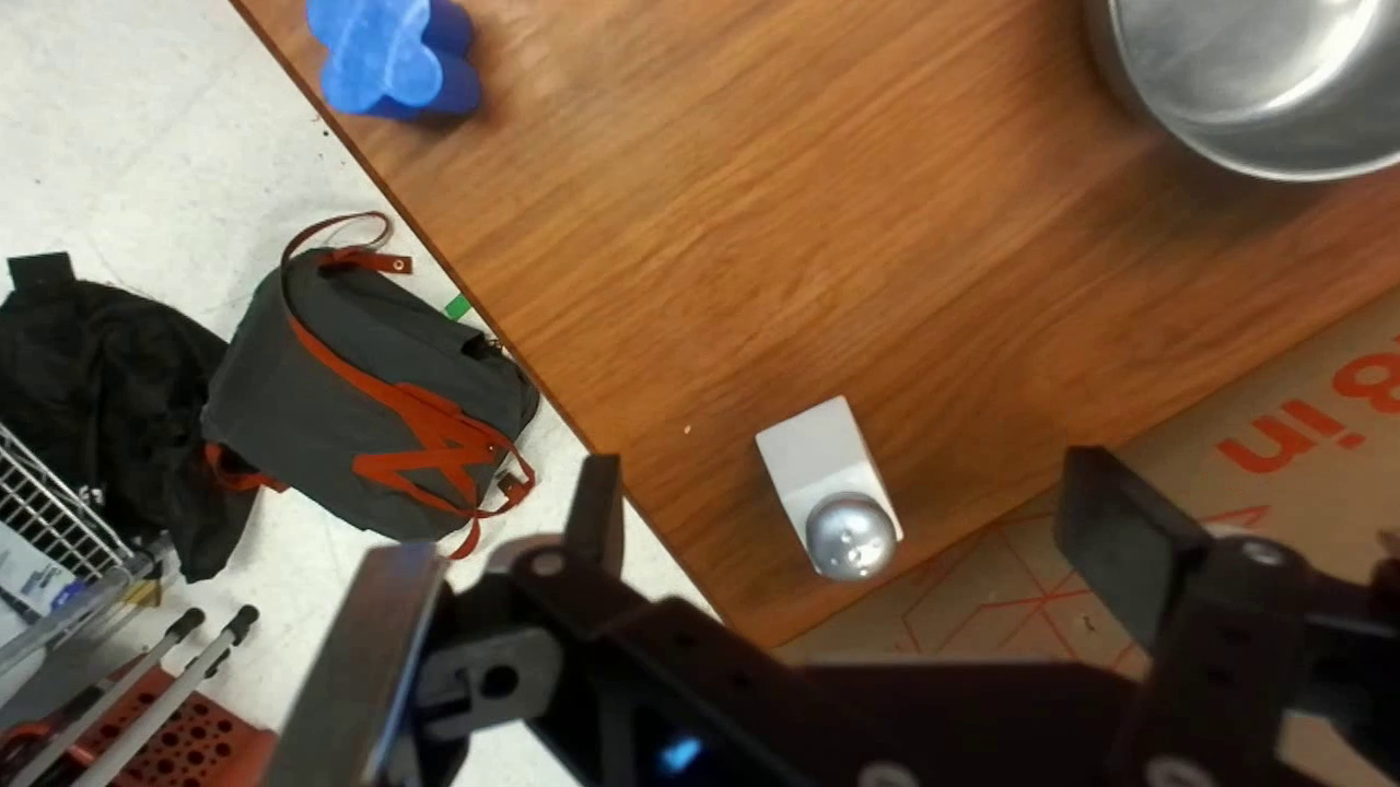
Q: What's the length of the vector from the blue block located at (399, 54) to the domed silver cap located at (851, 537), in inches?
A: Somewhere around 7.5 inches.
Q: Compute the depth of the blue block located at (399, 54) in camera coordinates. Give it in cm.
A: Around 22.6 centimeters.
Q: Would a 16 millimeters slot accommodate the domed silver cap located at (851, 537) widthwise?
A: Nope
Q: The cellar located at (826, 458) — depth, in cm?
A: Depth: 26.9 centimeters.
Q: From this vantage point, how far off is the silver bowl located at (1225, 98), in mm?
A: 260 millimeters, roughly.
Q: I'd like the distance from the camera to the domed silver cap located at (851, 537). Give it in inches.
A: Approximately 9.4 inches.
